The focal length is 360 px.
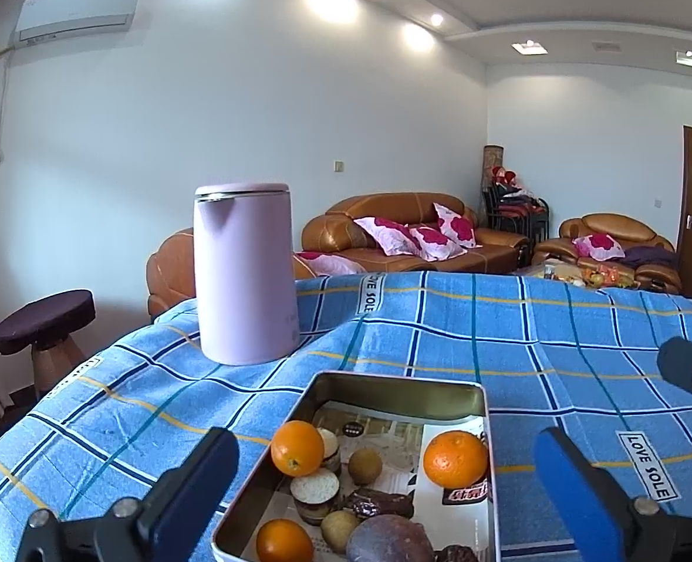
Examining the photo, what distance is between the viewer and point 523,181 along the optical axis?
3.993 meters

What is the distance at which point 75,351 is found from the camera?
138.6cm

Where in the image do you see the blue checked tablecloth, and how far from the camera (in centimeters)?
(513, 332), 45.4 centimeters

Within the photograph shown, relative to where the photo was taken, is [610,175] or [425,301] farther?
[610,175]

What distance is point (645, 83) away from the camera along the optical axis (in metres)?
2.593

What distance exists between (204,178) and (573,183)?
386.1 centimetres

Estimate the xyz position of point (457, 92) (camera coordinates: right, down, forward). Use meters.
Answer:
(1.237, -2.273, 3.692)

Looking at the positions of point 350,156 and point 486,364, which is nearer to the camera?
point 486,364

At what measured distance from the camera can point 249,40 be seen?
2.087 metres

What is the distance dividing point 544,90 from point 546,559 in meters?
4.891

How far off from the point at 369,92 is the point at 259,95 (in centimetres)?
108.1

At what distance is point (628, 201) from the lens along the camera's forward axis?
10.106ft

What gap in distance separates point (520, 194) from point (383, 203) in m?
1.844

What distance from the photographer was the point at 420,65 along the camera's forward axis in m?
3.231

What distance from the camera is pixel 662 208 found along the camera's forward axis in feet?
9.148

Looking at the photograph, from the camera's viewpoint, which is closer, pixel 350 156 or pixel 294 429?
pixel 294 429

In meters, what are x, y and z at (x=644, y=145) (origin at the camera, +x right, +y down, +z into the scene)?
(3.279, -1.711, 2.818)

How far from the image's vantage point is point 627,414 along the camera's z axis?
0.266 m
